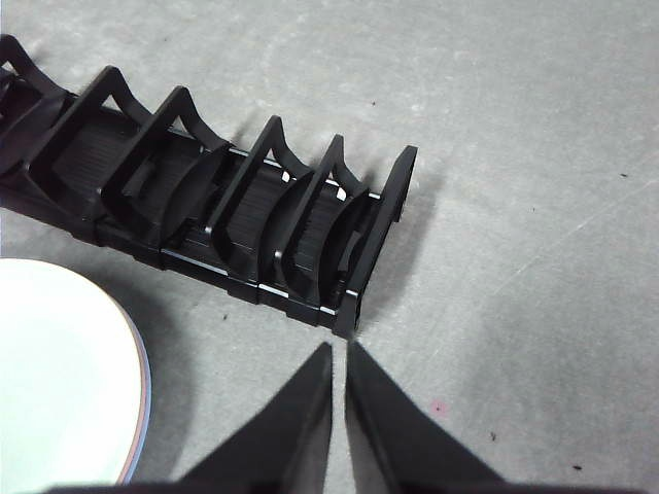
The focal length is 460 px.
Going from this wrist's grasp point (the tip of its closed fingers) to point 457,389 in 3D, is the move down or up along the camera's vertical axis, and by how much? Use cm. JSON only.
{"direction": "down", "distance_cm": 6.6}

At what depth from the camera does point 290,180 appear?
14.48 inches

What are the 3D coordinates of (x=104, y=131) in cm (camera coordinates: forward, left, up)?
(39.1, 19.5, 9.6)

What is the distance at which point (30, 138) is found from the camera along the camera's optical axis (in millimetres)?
376

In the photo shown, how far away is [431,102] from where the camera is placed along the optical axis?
43.9 cm

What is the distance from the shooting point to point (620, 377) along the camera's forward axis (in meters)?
0.315

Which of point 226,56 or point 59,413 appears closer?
point 59,413

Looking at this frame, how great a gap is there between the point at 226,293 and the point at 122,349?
0.077 m

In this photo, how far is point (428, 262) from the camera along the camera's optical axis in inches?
14.01

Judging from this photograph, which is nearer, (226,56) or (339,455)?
(339,455)

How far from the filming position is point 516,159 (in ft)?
1.333

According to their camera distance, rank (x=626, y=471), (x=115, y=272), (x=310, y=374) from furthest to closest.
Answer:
(x=115, y=272)
(x=626, y=471)
(x=310, y=374)

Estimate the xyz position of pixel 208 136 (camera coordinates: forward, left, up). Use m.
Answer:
(0.368, 0.102, 0.086)

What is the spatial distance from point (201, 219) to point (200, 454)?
0.546ft

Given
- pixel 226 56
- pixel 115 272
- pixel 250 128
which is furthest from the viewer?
pixel 226 56

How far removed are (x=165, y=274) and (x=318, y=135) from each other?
0.178m

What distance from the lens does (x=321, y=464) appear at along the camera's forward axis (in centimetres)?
9.8

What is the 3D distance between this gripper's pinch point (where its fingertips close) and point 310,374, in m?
0.024

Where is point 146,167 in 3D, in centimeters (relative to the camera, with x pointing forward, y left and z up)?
(37.1, 15.2, 6.2)

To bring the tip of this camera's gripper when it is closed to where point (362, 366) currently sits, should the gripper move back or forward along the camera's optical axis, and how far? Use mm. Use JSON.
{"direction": "back", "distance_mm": 20}

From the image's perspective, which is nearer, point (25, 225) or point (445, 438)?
point (445, 438)

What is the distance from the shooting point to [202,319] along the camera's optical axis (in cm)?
33.1

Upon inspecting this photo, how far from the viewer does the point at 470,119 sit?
428 mm

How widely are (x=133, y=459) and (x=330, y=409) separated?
0.214m

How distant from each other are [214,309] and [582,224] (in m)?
0.294

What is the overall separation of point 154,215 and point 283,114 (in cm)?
15.3

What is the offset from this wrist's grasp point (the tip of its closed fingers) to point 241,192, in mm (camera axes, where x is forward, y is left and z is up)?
(177, 63, 64)
